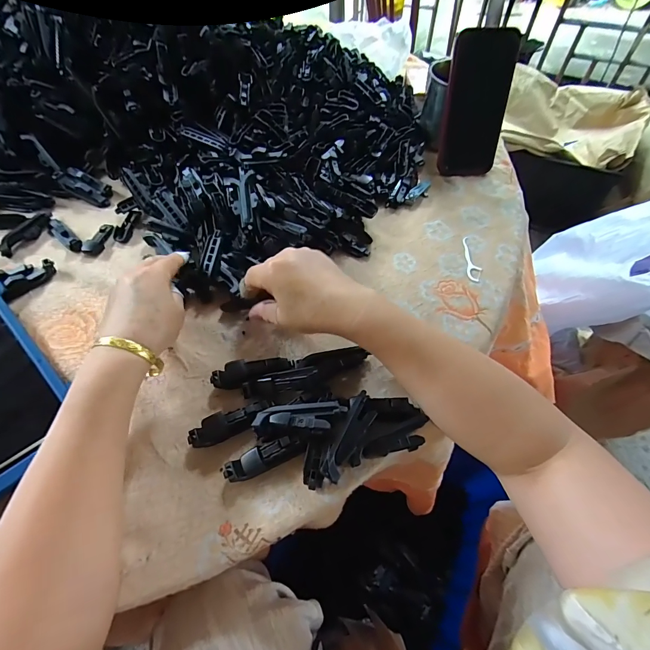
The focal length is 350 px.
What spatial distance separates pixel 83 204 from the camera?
1.576 feet

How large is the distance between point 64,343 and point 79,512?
7.70 inches

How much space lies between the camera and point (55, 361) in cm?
34.0

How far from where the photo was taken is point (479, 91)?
45.3 cm

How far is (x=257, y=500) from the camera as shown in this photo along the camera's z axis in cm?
28.1

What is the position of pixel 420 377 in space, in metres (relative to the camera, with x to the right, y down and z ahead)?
(0.078, 0.043, 0.290)

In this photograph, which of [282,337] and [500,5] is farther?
[500,5]

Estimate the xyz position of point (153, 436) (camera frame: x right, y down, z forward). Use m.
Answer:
(-0.147, 0.095, 0.303)

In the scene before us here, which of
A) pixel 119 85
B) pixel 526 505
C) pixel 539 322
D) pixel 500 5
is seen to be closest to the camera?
pixel 526 505

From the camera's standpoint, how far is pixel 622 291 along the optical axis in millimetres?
655

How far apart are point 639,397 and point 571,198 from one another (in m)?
0.655

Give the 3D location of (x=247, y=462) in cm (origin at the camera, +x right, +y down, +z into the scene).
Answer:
(-6.2, 10.9, 28.2)

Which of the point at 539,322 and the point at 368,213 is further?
the point at 539,322

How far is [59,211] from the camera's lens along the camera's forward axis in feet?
1.544

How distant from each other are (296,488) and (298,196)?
314mm

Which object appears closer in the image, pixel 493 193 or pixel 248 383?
pixel 248 383

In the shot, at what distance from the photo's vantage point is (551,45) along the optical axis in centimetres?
206.4

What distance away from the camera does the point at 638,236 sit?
679mm

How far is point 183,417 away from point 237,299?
125mm

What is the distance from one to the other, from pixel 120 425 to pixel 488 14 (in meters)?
2.686

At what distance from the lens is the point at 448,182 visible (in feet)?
1.640

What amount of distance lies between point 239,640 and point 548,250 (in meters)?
1.117

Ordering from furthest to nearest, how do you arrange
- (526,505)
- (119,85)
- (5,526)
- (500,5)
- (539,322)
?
(500,5)
(539,322)
(119,85)
(526,505)
(5,526)
